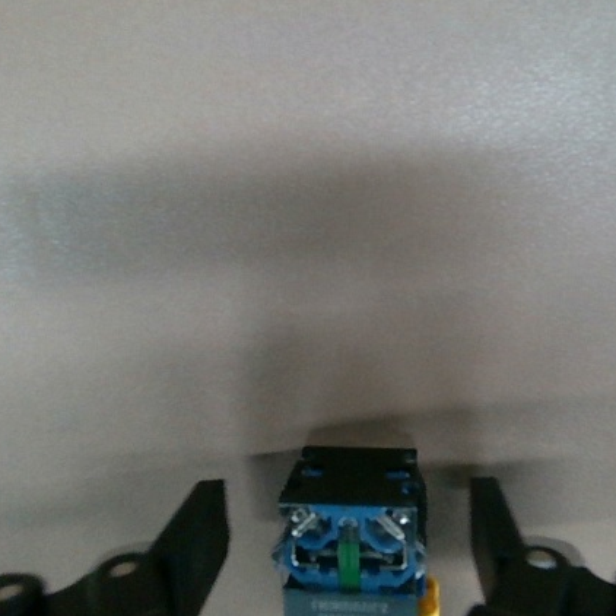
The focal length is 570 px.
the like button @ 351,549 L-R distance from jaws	0.1in right
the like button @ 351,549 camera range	5.0in
